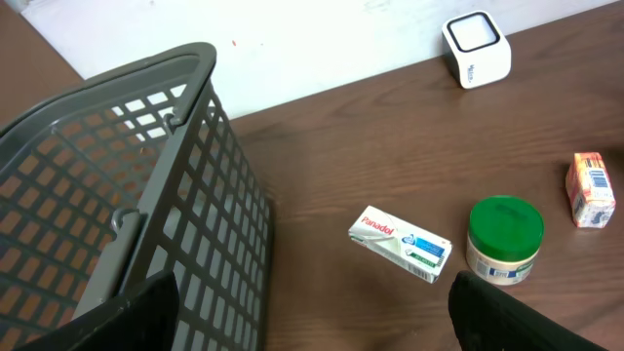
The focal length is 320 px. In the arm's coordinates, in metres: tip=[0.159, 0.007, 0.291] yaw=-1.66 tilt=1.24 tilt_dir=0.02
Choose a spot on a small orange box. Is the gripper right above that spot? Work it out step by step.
Small orange box: pixel (588, 183)
Going straight down, the gripper lands: below the image
Gap right in the image ≈ 0.240 m
Gap up in the image ≈ 0.193 m
Image right, in the arm's axes = (cos(yaw), sin(yaw)) = (cos(-1.66), sin(-1.66)) = (-0.089, -0.996)
Image up, in the arm's axes = (-sin(yaw), cos(yaw)) = (0.996, -0.089)
Move = gap right × image right + gap up × image up = 0.240 × (-0.089, -0.996) + 0.193 × (0.996, -0.089) = (0.171, -0.256) m
Target = tip + move = (0.159, 0.007) + (0.171, -0.256) = (0.330, -0.249) m
Length of the move = √(0.171² + (-0.256)²) = 0.308 m
Lined up (within 0.02 m)? 0.308 ≥ 0.02, so no
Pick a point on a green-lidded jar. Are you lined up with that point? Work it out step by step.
Green-lidded jar: pixel (505, 229)
Going straight down, the gripper lands: below the image
Gap right in the image ≈ 0.130 m
Gap up in the image ≈ 0.134 m
Image right, in the arm's axes = (cos(yaw), sin(yaw)) = (cos(-1.66), sin(-1.66)) = (-0.089, -0.996)
Image up, in the arm's axes = (-sin(yaw), cos(yaw)) = (0.996, -0.089)
Move = gap right × image right + gap up × image up = 0.130 × (-0.089, -0.996) + 0.134 × (0.996, -0.089) = (0.122, -0.141) m
Target = tip + move = (0.159, 0.007) + (0.122, -0.141) = (0.281, -0.134) m
Length of the move = √(0.122² + (-0.141)²) = 0.186 m
Lined up (within 0.02 m)? 0.186 ≥ 0.02, so no
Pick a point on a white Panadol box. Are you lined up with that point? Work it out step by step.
White Panadol box: pixel (404, 243)
Going straight down, the gripper lands: below the image
Gap right in the image ≈ 0.033 m
Gap up in the image ≈ 0.169 m
Image right, in the arm's axes = (cos(yaw), sin(yaw)) = (cos(-1.66), sin(-1.66)) = (-0.089, -0.996)
Image up, in the arm's axes = (-sin(yaw), cos(yaw)) = (0.996, -0.089)
Move = gap right × image right + gap up × image up = 0.033 × (-0.089, -0.996) + 0.169 × (0.996, -0.089) = (0.165, -0.048) m
Target = tip + move = (0.159, 0.007) + (0.165, -0.048) = (0.324, -0.041) m
Length of the move = √(0.165² + (-0.048)²) = 0.172 m
Lined up (within 0.02 m)? 0.172 ≥ 0.02, so no
